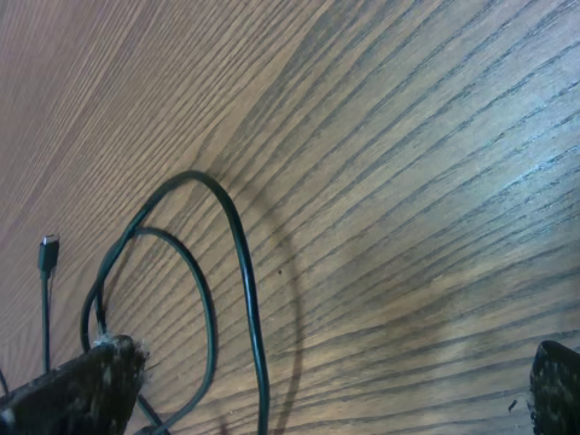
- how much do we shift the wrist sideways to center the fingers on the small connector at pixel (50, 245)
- 23.6 cm to the left
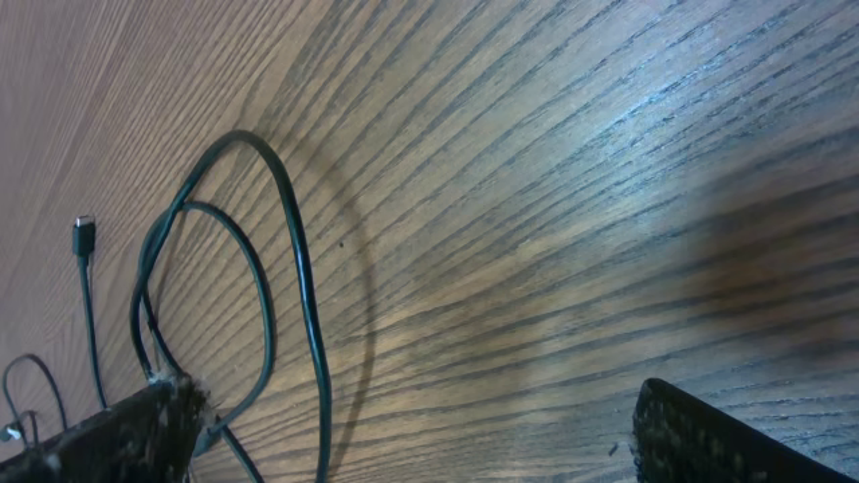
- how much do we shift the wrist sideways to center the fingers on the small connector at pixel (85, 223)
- 24.1 cm to the left
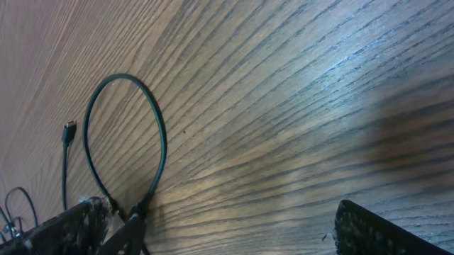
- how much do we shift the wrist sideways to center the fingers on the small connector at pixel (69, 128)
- 19.0 cm to the left
